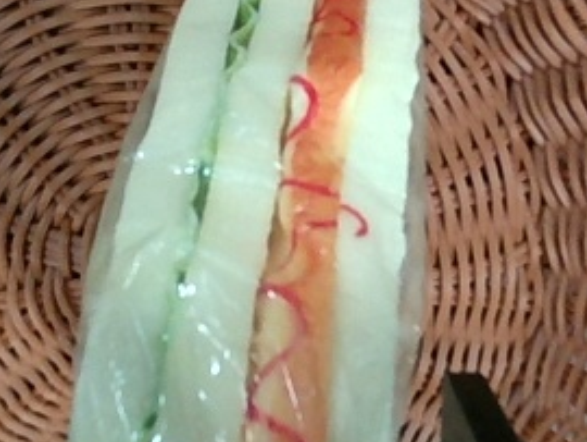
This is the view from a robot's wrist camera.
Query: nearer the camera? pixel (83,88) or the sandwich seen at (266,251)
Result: The sandwich seen at (266,251)
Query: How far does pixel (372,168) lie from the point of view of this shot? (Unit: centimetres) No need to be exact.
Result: Approx. 15 cm
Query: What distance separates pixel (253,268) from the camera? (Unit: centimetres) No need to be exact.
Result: Approx. 14 cm
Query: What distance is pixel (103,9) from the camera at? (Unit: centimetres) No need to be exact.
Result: Approx. 22 cm
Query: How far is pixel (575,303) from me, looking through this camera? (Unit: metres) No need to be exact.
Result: Approx. 0.23 m
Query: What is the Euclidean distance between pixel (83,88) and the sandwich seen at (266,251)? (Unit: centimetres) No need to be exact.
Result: Approx. 11 cm
